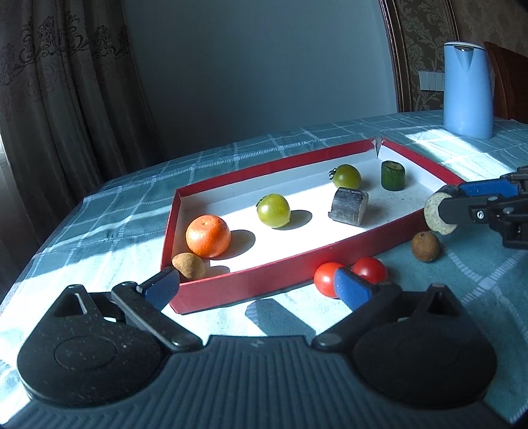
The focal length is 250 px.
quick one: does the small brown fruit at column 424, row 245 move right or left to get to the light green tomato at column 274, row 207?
left
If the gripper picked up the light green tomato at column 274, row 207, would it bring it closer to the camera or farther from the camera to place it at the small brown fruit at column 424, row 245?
closer
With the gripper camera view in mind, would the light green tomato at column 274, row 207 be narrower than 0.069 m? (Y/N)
Y
